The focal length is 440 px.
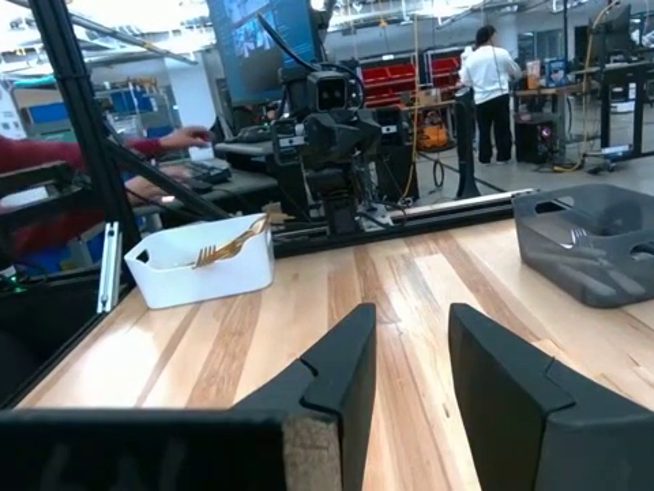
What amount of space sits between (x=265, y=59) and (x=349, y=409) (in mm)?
1453

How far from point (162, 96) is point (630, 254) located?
455.3 centimetres

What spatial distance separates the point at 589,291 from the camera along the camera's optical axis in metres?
0.43

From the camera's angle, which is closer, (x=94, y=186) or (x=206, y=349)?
(x=206, y=349)

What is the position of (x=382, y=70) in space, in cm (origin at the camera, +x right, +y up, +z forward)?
(53.5, 167.6, 420.8)

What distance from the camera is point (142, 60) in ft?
13.92

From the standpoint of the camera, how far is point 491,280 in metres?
0.54

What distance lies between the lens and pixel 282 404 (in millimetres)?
62

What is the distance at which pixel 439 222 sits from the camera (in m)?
0.76

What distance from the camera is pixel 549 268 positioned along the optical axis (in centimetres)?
50.7

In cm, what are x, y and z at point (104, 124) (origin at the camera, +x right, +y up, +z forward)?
(-33.5, 18.3, 70.6)

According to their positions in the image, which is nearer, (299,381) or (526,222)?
(299,381)

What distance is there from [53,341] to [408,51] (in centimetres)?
424.1

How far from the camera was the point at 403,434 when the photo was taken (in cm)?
32.8

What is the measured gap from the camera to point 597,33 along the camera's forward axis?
395.9cm

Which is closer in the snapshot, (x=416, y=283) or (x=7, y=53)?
(x=416, y=283)

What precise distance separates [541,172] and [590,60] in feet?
3.90
